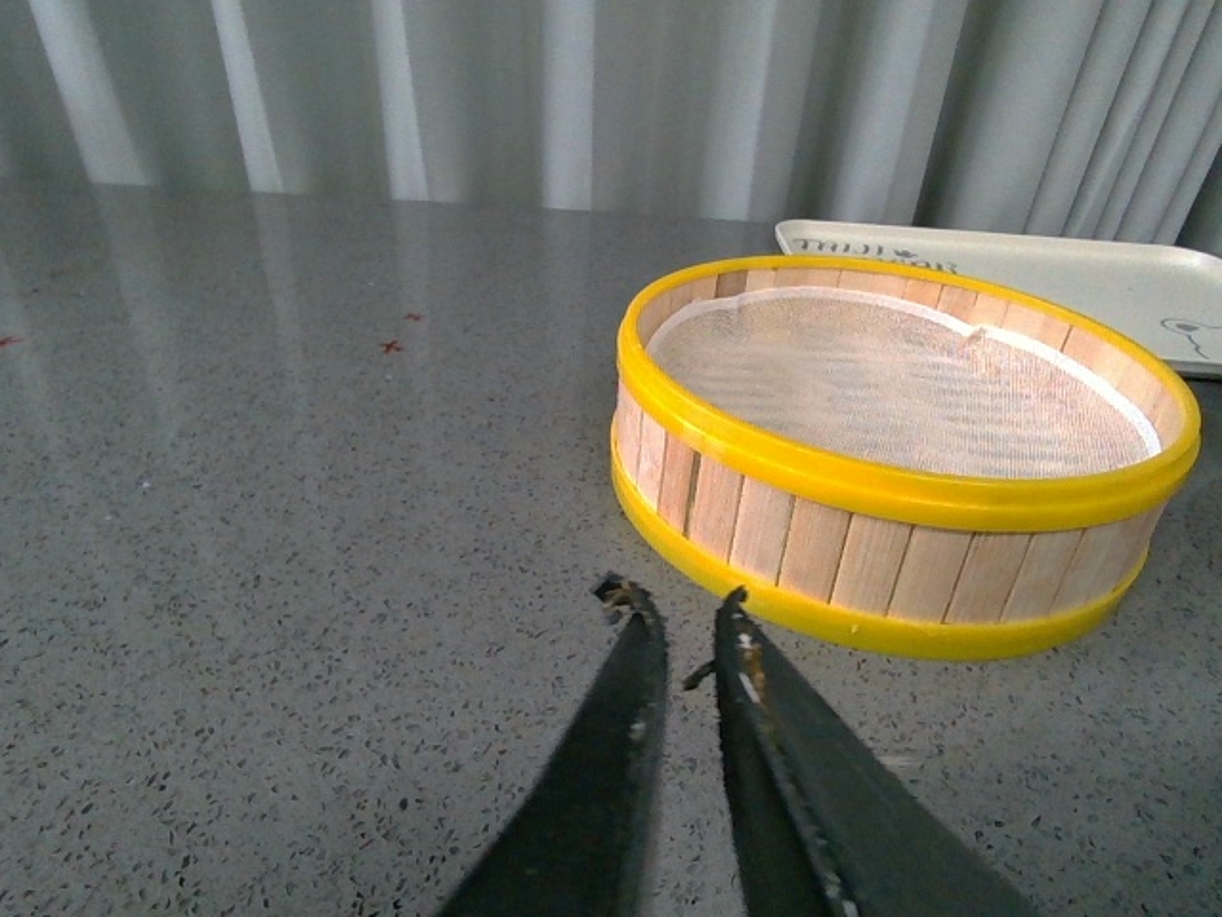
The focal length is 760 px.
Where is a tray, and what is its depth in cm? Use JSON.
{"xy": [1156, 295], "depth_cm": 61.1}
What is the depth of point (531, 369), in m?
0.425
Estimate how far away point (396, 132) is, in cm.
69.5
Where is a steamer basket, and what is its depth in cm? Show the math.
Pixel: (860, 553)
Edge pixels: (617, 410), (1161, 506)
Apparent span = sqrt((1161 - 617)^2 + (506 - 410)^2) = 552 px
Real span: about 18.5 cm
Depth = focal length * real span / apparent span = 760 * 18.5 / 552 = 25.5 cm
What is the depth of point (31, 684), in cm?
22.4
